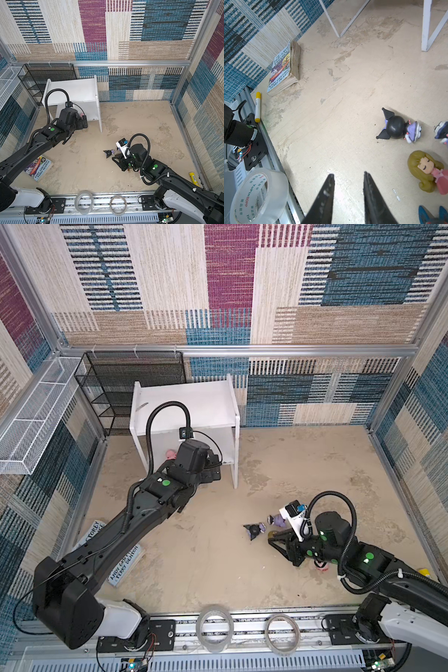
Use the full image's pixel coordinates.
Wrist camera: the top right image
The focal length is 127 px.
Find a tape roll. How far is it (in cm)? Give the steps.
Location: (280, 186)
Edges: (234, 195), (288, 195)
Size in the image = 288 - 234 = 54 px
Real size ≈ 10.8 cm
Depth = focal length × real size / size in the image = 127 × 10.8 / 54 = 25.4 cm
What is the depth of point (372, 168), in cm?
22.1
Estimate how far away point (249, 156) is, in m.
0.354
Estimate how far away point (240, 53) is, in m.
0.534
